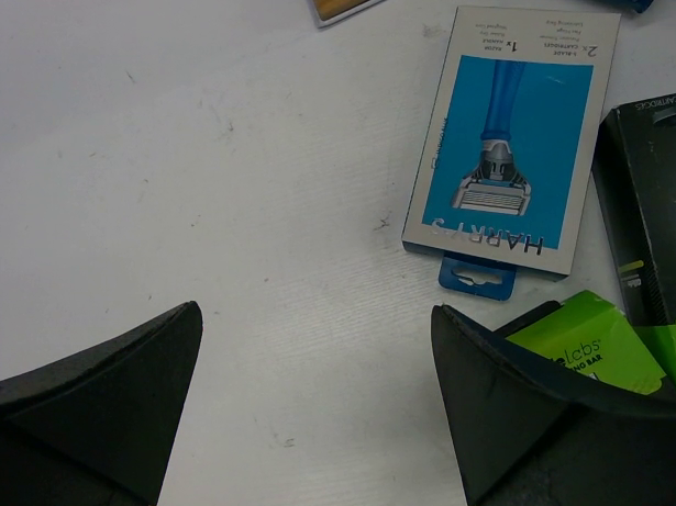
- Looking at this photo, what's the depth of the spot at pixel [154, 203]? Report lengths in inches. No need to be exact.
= 16
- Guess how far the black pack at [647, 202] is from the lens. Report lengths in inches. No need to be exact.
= 10
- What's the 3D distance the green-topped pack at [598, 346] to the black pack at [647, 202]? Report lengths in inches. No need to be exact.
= 4
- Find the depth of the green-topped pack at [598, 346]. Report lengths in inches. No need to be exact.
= 10
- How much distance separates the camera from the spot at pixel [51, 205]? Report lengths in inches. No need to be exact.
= 17
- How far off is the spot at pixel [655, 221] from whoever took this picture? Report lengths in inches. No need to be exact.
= 10
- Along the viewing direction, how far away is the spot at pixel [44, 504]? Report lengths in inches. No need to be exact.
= 3
